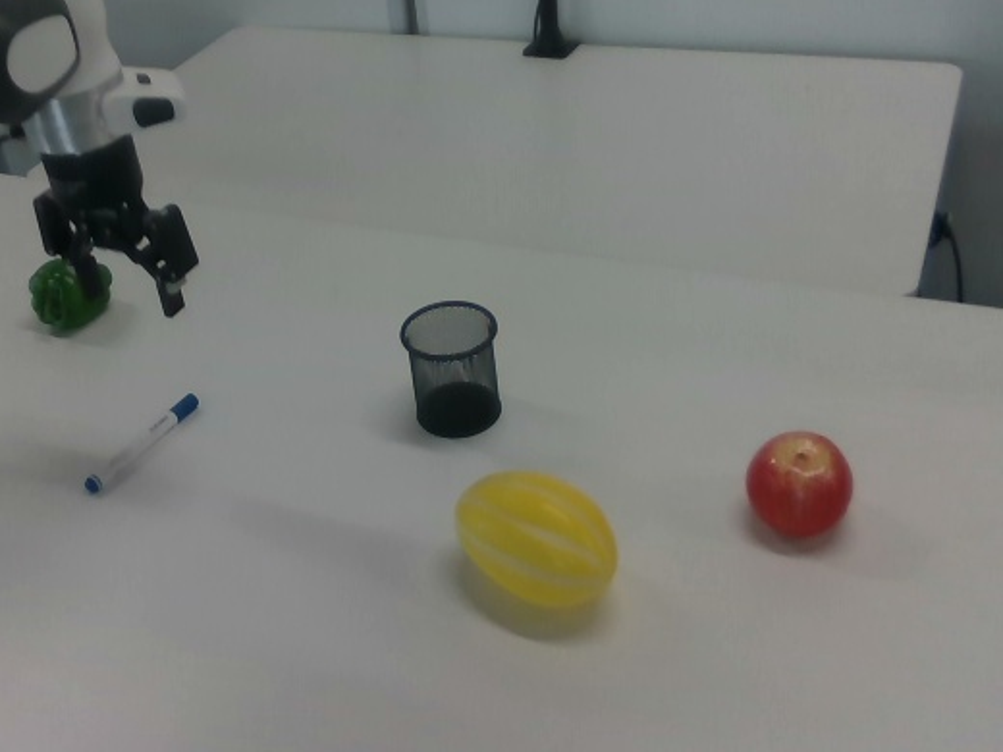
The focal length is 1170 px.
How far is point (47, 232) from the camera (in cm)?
103.4
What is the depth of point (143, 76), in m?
0.954
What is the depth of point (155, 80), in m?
0.950
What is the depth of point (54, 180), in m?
0.952
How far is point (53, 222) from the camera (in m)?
1.027
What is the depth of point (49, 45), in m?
0.829
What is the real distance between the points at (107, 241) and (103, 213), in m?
0.030
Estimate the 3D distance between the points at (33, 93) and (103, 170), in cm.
12.8
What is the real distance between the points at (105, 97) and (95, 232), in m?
0.140
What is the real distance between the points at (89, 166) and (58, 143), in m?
0.032
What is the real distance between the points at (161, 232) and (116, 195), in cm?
4.7
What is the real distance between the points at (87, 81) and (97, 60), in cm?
1.9
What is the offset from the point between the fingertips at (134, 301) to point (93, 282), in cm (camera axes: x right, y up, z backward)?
-4.0, 1.7, -1.3
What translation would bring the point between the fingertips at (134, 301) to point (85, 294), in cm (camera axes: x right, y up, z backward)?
-4.6, 0.7, -1.0
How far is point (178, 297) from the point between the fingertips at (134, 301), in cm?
5.9
